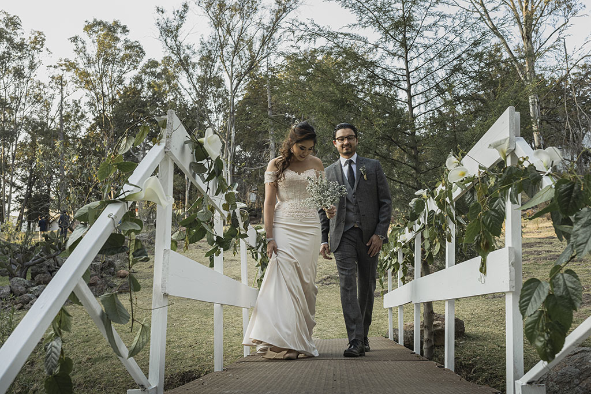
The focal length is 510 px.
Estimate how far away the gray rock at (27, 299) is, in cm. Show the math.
Edges: (16, 303), (37, 296)
Physical size ≈ 32.0 cm
Apparent size = √((37 - 16)² + (303 - 296)²) = 22 px
Depth = focal length × physical size / apparent size = 510 × 32.0 / 22 = 741.8 cm
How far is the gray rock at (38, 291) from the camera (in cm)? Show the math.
Edges: (44, 284), (36, 296)
Physical size ≈ 23.1 cm
Apparent size = √((44 - 36)² + (296 - 284)²) = 14 px
Depth = focal length × physical size / apparent size = 510 × 23.1 / 14 = 841.5 cm
